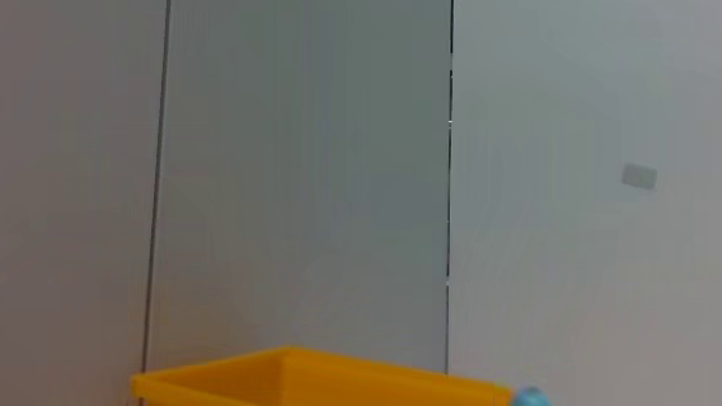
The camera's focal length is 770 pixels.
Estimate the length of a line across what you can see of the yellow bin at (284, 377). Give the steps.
Real span ≈ 19.5 cm
Opposite edges: (135, 376), (448, 376)
Apparent span = 448 - 135 = 313 px
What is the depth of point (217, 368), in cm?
51.6
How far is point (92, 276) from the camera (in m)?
0.474
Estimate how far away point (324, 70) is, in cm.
67.3
